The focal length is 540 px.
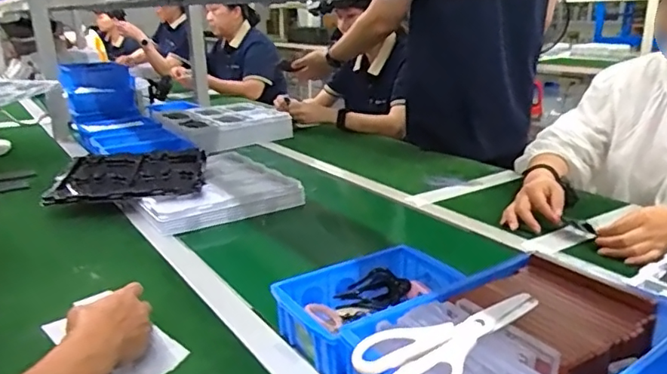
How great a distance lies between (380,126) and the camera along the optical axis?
1.692 meters

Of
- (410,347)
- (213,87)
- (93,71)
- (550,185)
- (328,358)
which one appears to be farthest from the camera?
(213,87)

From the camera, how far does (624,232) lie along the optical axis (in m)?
0.780

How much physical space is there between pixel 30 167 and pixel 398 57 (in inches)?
43.17

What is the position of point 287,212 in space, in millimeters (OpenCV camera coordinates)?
(-91, 49, 1064)

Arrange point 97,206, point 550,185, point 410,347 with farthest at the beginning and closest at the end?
1. point 97,206
2. point 550,185
3. point 410,347

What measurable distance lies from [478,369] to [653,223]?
48.8 centimetres

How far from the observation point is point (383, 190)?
3.626 ft

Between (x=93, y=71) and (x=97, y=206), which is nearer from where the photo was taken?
(x=97, y=206)

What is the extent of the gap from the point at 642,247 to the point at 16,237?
1.063 meters

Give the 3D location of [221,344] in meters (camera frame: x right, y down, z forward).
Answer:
(-0.126, 0.177, 0.612)

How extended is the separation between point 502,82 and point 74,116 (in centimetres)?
137.0

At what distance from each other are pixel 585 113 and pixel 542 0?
30.4 cm

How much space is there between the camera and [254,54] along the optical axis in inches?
106.27

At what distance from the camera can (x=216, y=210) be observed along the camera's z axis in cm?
98.0

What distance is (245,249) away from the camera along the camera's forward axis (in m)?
1.018

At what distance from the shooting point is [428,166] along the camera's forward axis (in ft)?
4.198

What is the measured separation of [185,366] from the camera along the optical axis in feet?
1.913

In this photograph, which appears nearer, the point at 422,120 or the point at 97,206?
the point at 97,206

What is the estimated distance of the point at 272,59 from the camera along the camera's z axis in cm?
268.3

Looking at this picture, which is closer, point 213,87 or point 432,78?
point 432,78

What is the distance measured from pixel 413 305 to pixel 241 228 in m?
0.543

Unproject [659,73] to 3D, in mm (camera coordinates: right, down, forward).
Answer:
(619, -216, 1035)
